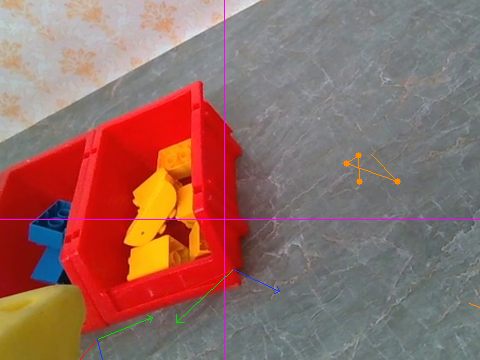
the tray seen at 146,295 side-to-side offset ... 0.113 m to the left.
